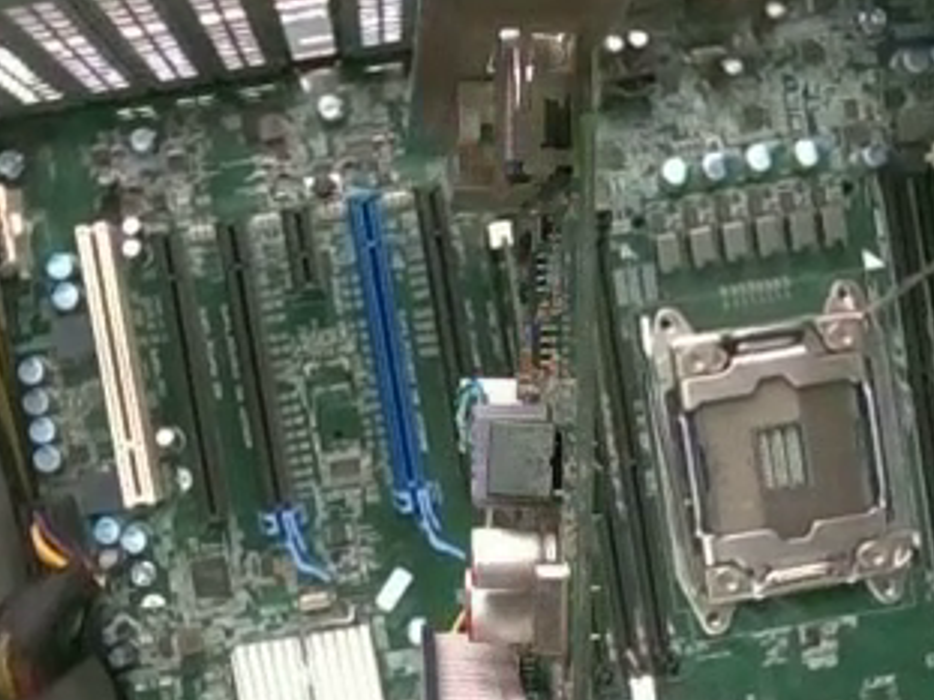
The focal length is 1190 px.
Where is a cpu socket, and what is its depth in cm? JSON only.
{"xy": [767, 416], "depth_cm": 36.4}
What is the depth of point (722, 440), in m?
0.364
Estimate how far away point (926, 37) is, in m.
0.362
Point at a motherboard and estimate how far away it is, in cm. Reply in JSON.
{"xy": [259, 313], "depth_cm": 36.2}
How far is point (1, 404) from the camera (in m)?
0.353
